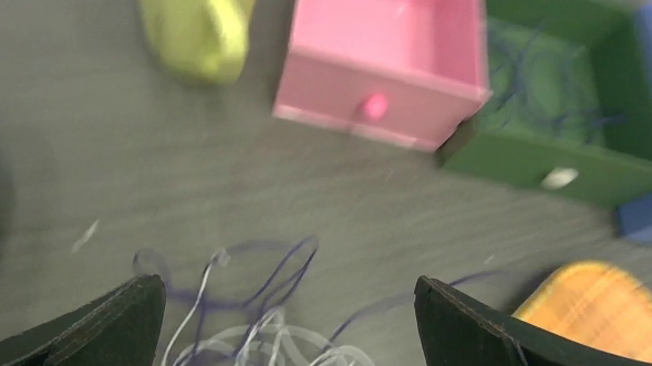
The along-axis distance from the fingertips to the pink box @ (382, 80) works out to 20.3 centimeters.
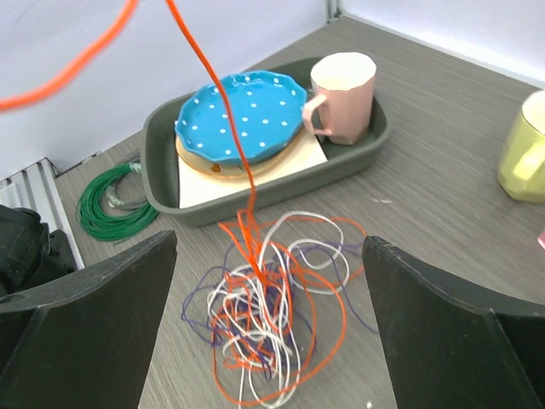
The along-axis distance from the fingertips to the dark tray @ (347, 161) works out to 22.8 centimeters.
